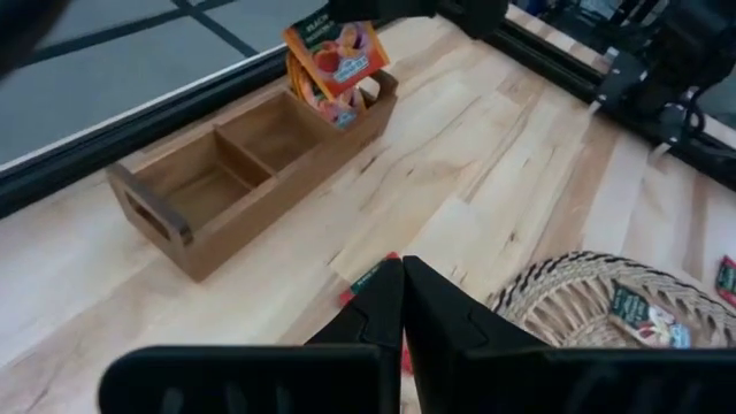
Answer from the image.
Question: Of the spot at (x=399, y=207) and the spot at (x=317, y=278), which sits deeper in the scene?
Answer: The spot at (x=399, y=207)

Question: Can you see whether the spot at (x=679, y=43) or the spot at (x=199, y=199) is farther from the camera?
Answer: The spot at (x=679, y=43)

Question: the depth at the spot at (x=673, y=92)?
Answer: 484 millimeters

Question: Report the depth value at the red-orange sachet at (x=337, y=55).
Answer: 322 millimeters

